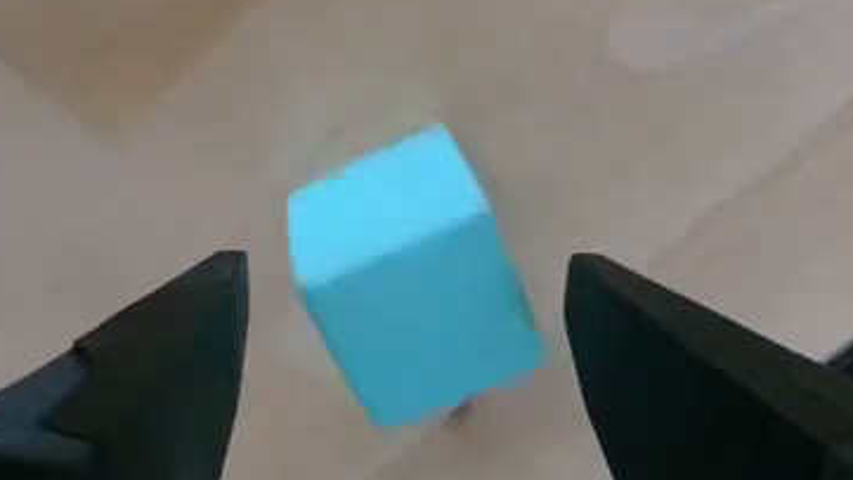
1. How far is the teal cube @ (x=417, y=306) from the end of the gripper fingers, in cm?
0.3 centimeters.
